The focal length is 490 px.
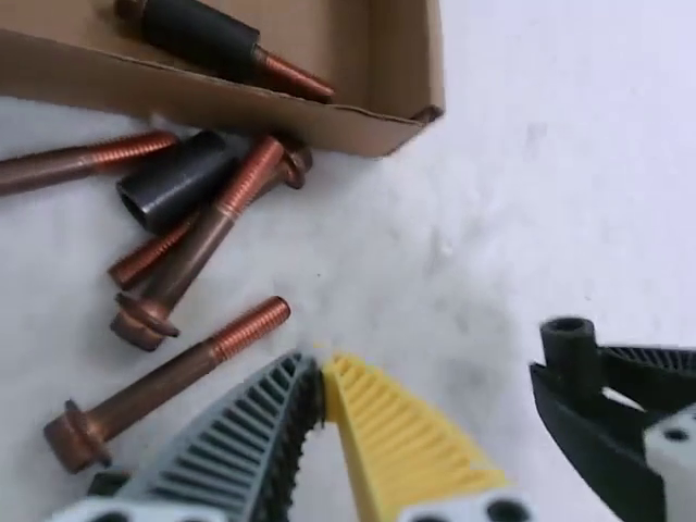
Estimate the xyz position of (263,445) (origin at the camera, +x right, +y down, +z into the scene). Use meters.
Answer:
(-0.016, 0.034, 0.092)

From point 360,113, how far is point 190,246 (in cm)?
7.0

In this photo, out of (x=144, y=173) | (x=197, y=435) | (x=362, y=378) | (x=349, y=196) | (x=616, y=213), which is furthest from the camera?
(x=616, y=213)

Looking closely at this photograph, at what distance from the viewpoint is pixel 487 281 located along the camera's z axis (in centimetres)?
20.8

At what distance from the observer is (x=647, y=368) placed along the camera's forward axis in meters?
0.164

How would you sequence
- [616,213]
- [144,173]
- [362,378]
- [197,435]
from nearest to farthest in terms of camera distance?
1. [197,435]
2. [362,378]
3. [144,173]
4. [616,213]

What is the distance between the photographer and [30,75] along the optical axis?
0.143m

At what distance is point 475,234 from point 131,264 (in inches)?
5.36

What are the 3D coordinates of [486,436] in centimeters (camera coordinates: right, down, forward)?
(5.3, 6.7, 19.1)

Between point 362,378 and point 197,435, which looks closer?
point 197,435

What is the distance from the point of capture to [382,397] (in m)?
0.110

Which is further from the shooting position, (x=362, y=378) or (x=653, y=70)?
(x=653, y=70)

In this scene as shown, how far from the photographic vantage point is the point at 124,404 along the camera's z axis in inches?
5.61

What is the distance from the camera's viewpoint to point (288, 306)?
0.172m

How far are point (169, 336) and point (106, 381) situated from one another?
22mm

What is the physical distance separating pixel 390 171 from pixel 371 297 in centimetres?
5.4

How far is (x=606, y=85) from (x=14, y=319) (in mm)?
292

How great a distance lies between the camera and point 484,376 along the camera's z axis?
19.6 cm

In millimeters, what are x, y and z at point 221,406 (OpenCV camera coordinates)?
(-26, 30, 102)

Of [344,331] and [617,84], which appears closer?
[344,331]

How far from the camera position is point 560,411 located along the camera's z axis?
15.2cm

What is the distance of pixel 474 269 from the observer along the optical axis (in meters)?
0.207

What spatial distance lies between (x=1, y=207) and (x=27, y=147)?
21 millimetres
